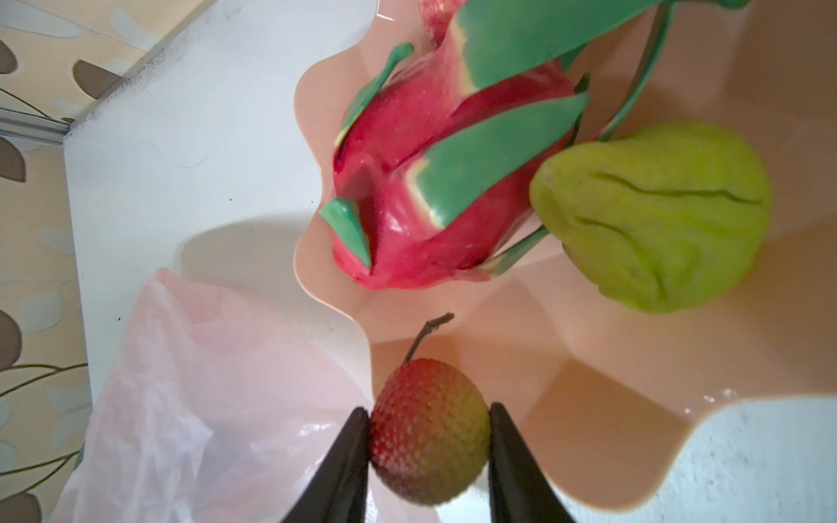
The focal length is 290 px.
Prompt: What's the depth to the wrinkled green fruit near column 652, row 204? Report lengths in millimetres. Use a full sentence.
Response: The distance between the lens and the wrinkled green fruit near column 652, row 204 is 89 mm.

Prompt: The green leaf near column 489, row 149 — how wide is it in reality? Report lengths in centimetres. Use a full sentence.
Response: The green leaf near column 489, row 149 is roughly 1.8 cm across.

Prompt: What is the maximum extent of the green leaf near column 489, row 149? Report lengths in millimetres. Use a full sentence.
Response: The overall length of the green leaf near column 489, row 149 works out to 51 mm.

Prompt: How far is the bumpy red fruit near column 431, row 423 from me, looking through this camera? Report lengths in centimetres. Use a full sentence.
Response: The bumpy red fruit near column 431, row 423 has a depth from the camera of 7.7 cm.

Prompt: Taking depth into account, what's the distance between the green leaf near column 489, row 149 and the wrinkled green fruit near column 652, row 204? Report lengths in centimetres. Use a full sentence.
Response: The vector from the green leaf near column 489, row 149 to the wrinkled green fruit near column 652, row 204 has a length of 5.2 cm.

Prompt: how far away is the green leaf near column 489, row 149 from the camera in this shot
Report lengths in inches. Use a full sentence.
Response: From the viewpoint of this photo, the green leaf near column 489, row 149 is 3.6 in away.

